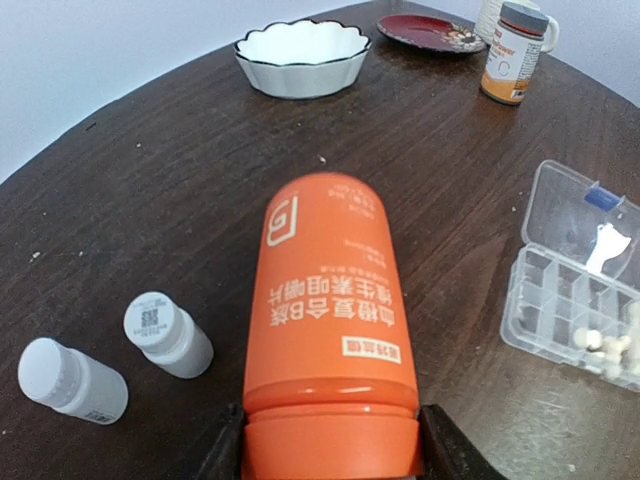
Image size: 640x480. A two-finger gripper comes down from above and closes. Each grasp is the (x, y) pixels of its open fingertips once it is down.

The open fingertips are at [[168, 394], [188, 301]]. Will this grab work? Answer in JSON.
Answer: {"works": true}

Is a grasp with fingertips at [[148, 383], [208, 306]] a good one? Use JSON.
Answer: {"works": true}

